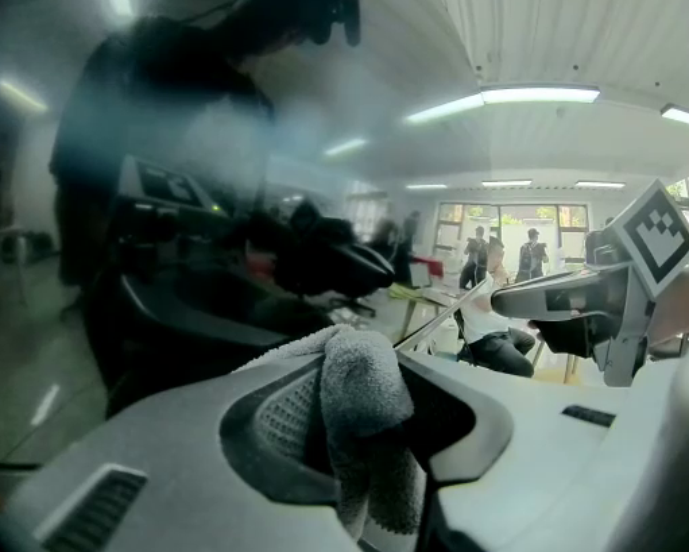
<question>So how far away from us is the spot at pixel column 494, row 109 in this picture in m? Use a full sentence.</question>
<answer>Relative to the camera, the spot at pixel column 494, row 109 sits at a depth of 1.73 metres.</answer>
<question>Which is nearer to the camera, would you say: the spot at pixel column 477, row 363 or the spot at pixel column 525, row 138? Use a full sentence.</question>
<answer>When the spot at pixel column 477, row 363 and the spot at pixel column 525, row 138 are compared by distance to the camera, the closer is the spot at pixel column 477, row 363.</answer>
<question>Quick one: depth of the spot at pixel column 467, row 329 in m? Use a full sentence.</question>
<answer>The distance from the camera to the spot at pixel column 467, row 329 comes out to 1.43 metres.</answer>
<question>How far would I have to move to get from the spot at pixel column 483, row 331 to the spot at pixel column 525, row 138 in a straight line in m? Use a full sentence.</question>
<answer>distance from the spot at pixel column 483, row 331 to the spot at pixel column 525, row 138 is roughly 3.24 metres</answer>
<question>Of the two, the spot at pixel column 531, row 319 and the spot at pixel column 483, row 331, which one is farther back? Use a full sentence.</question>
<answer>In terms of distance to the camera, between the spot at pixel column 531, row 319 and the spot at pixel column 483, row 331 the larger belongs to the spot at pixel column 483, row 331.</answer>
